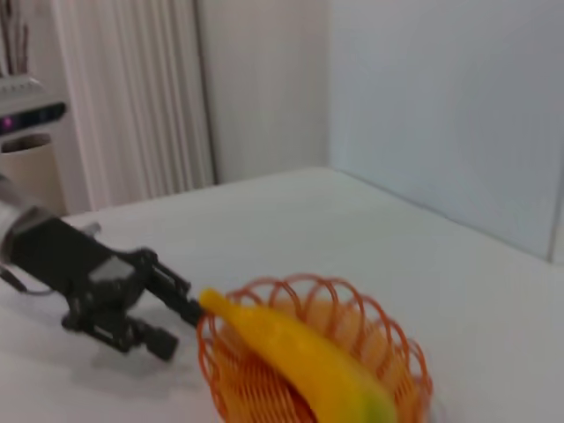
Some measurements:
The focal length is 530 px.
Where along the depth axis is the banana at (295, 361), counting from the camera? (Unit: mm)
~305 millimetres
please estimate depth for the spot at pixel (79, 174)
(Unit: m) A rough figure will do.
~1.68 metres
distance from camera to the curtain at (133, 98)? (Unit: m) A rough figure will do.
~1.54 metres
